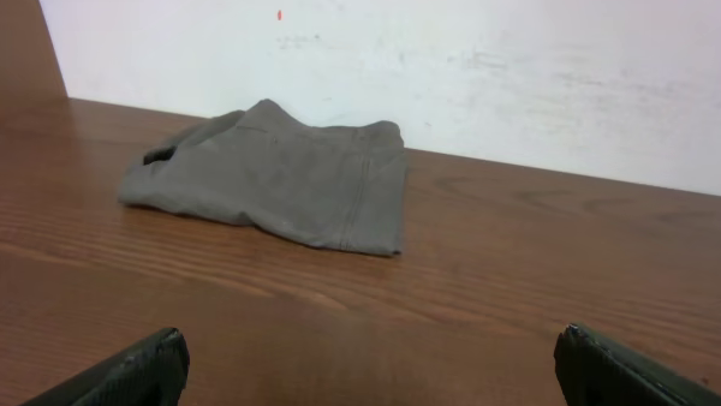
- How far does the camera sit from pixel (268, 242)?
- It's 37.8 centimetres away.
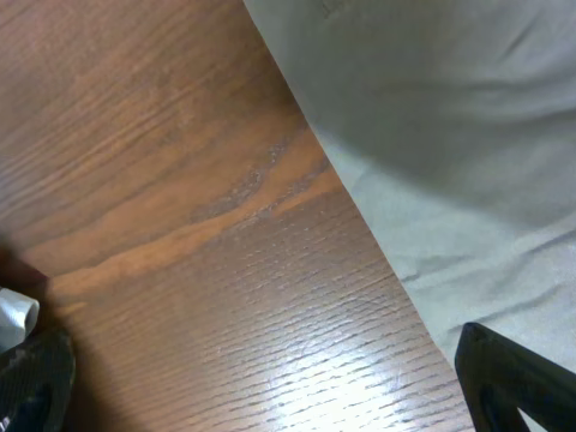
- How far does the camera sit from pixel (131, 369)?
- It's 23.6 centimetres away.
